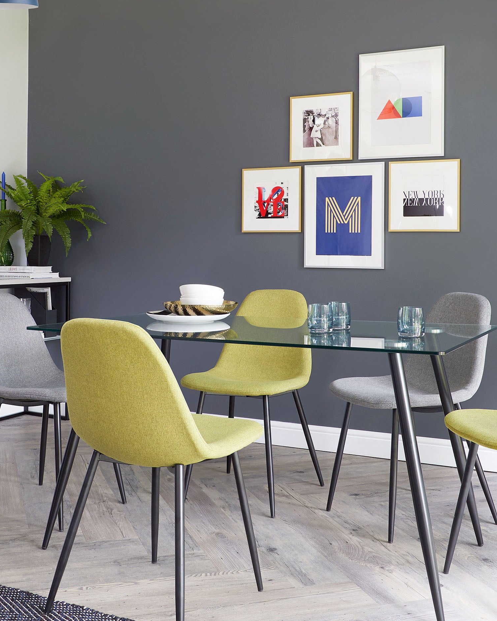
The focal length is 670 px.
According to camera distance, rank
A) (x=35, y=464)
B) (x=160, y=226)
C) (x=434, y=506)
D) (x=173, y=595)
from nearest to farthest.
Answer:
(x=173, y=595), (x=434, y=506), (x=35, y=464), (x=160, y=226)

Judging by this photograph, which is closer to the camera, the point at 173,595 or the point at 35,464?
the point at 173,595

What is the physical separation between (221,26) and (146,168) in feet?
3.00

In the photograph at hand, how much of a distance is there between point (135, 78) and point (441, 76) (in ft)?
5.90

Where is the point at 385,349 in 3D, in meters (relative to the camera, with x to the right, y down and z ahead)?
(0.38, 0.11, 1.87)

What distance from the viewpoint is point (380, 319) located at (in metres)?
3.52

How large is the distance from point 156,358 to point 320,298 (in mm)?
2078

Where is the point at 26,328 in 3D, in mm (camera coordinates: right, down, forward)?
(-954, 76, 2892)

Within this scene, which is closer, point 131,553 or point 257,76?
point 131,553

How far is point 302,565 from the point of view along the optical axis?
87.6 inches

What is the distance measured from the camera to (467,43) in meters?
3.25

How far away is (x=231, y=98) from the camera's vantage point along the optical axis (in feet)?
12.4

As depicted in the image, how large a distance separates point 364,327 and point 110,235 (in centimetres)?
218

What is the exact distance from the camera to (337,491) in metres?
2.96

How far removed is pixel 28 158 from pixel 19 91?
42 cm

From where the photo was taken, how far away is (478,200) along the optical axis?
3272 millimetres

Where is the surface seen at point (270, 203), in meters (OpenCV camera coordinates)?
(0.12, -0.59, 3.73)

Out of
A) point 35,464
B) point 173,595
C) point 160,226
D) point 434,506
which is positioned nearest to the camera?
point 173,595

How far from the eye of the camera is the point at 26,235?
3953mm

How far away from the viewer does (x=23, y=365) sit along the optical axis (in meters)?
2.94

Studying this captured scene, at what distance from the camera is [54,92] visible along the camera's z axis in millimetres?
4290

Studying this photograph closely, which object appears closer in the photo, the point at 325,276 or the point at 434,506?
the point at 434,506

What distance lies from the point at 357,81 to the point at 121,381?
2.41 metres
